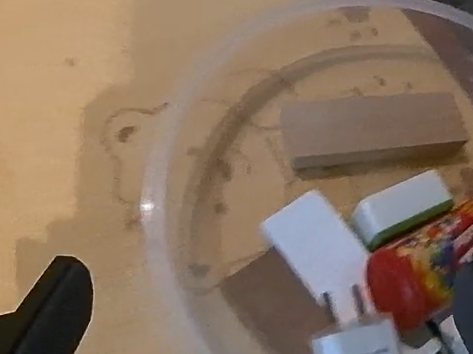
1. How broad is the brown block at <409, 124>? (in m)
roughly 0.033 m
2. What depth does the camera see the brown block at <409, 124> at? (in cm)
roughly 24.5 cm
